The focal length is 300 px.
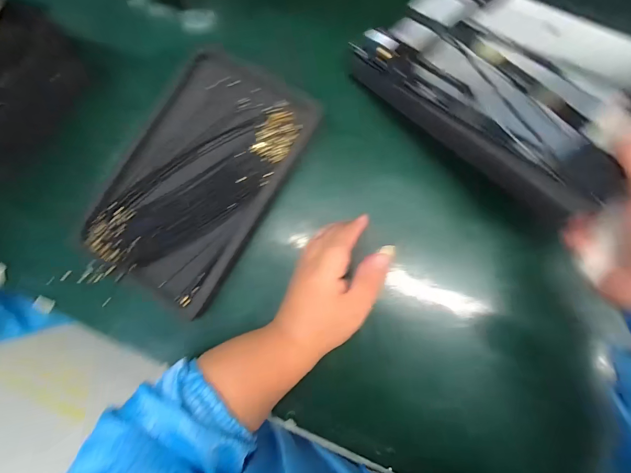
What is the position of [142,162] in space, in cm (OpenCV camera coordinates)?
(-18.2, -7.8, 31.8)

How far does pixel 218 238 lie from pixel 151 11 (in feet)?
0.901

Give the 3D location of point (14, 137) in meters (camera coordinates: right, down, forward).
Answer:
(-0.305, -0.100, 0.307)

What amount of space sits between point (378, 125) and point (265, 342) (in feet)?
0.785

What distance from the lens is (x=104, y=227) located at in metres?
0.305

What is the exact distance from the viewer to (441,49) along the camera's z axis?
0.879 ft

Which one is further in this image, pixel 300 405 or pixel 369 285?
pixel 300 405

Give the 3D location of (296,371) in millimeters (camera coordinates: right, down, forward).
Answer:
(-16, 112, 252)

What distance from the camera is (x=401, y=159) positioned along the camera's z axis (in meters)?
0.318

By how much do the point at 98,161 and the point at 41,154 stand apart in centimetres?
5.7

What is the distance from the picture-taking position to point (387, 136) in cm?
31.5

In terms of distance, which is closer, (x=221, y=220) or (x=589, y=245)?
(x=589, y=245)

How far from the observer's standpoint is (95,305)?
0.965 feet

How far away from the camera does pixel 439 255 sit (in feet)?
1.091

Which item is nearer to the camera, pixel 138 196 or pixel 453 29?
pixel 453 29

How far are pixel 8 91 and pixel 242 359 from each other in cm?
34.2

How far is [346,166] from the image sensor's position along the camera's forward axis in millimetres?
326

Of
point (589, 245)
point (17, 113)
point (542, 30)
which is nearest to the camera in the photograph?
point (589, 245)

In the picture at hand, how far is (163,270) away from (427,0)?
370 mm

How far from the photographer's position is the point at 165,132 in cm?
32.2

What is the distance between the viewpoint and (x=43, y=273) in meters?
0.344

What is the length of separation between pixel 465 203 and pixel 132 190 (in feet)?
1.125

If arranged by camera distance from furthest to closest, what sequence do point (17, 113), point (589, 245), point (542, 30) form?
point (17, 113), point (542, 30), point (589, 245)
